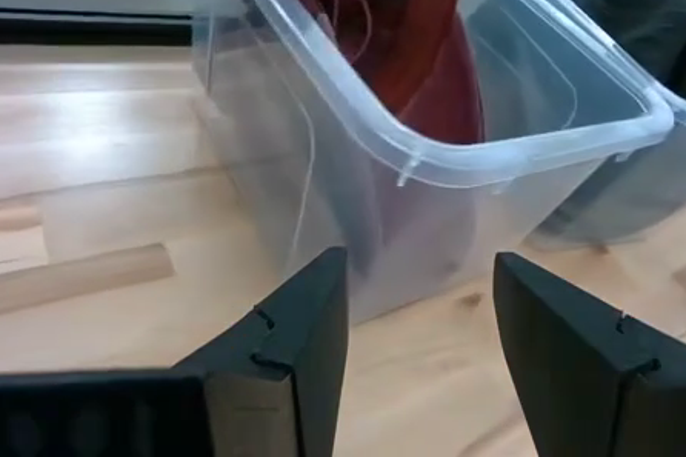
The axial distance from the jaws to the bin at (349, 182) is 0.100 metres.
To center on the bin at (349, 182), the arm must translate left.
